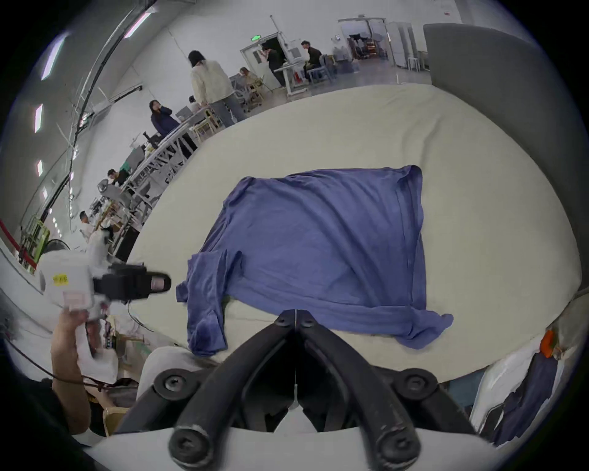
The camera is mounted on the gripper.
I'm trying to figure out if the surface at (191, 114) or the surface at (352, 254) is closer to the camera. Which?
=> surface at (352, 254)
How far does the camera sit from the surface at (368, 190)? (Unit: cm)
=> 35.4
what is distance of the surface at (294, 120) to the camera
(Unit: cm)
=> 76.5
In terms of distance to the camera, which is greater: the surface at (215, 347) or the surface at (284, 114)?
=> surface at (284, 114)
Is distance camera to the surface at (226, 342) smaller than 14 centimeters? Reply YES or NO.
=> NO
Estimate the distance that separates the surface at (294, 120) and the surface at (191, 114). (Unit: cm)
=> 253.6
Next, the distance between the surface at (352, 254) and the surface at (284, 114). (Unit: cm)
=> 97.3
